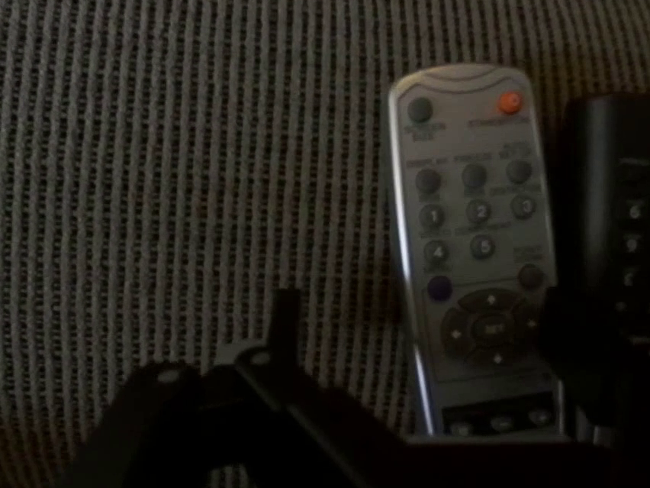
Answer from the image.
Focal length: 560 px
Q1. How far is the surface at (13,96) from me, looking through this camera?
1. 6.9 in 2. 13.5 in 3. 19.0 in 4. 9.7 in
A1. 1

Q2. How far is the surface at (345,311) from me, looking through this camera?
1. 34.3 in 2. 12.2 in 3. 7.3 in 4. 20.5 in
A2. 3

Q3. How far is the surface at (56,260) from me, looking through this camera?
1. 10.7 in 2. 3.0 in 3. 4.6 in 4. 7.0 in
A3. 4

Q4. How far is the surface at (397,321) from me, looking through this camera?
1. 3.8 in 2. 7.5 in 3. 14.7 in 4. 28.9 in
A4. 2

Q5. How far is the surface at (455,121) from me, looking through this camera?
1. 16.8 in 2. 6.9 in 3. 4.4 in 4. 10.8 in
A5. 2

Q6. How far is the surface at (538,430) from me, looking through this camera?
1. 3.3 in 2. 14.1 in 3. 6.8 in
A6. 3

